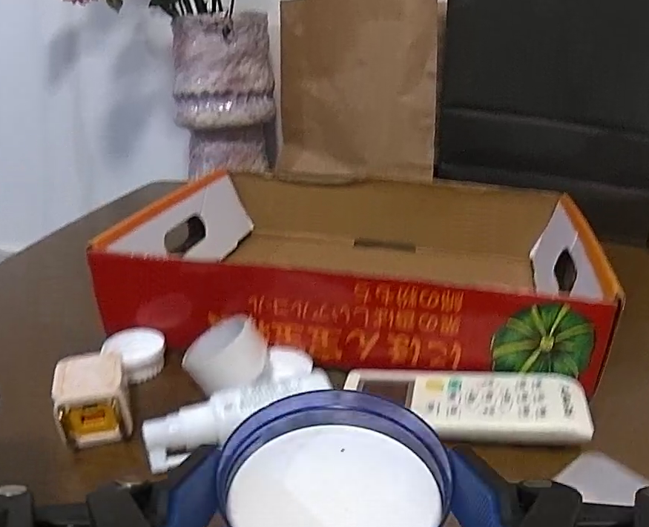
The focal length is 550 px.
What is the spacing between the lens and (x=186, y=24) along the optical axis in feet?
1.996

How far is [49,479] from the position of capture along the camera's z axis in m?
0.238

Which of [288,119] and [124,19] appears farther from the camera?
[124,19]

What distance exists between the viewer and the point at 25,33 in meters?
0.813

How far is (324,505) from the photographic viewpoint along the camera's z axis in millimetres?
132

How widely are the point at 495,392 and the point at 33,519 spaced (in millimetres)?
243

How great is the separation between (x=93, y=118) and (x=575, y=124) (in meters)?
0.721

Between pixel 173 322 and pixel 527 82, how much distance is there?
0.442 meters

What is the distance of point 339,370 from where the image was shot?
32.2cm

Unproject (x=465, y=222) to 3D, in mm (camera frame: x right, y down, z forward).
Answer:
(128, -39, 493)

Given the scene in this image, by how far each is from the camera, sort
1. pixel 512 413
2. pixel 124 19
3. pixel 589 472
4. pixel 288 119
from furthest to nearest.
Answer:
pixel 124 19 → pixel 288 119 → pixel 512 413 → pixel 589 472

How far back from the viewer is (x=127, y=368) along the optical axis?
312 mm

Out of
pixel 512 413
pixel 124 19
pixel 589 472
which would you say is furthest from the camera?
pixel 124 19

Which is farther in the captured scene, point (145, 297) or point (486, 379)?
point (145, 297)

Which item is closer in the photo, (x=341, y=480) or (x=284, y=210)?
(x=341, y=480)

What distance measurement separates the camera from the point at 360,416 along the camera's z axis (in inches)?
5.97

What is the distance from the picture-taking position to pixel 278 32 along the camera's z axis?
71.1cm

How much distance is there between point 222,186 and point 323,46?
0.840 feet

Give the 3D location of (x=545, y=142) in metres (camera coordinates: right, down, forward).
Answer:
(0.239, -0.137, 0.559)

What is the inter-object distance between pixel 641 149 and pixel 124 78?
731mm

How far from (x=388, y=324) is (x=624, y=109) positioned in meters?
0.414

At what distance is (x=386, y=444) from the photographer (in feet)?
0.481

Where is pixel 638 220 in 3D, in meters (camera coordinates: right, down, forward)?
(0.352, -0.057, 0.548)
